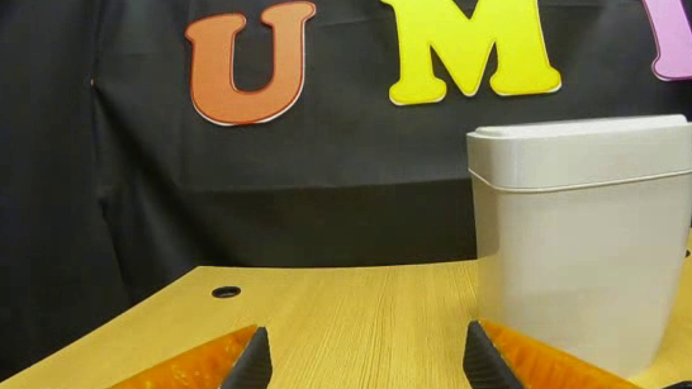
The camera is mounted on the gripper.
Question: Work out how far the wooden desk at [350, 383] is from the camera's viewpoint.
Answer: 386 mm

Question: Is the surface at [631, 137] out past 380 mm from the camera? (Y/N)
Answer: N

Question: Is the surface at [90, 65] less than 2000 mm out from the lens? (Y/N)
Answer: Y

